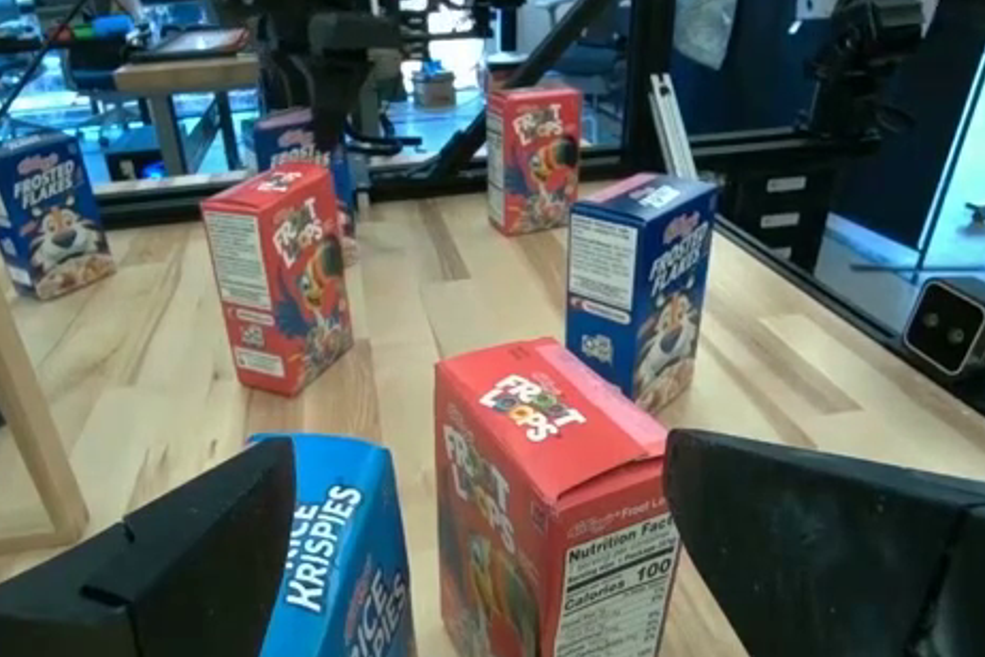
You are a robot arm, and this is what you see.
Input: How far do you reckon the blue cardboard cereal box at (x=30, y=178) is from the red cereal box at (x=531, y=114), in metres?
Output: 0.424 m.
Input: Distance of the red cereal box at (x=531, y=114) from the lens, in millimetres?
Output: 605 mm.
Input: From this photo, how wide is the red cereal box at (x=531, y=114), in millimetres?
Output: 84 mm.
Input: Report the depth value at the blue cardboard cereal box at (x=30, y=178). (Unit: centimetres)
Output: 56.0 cm.
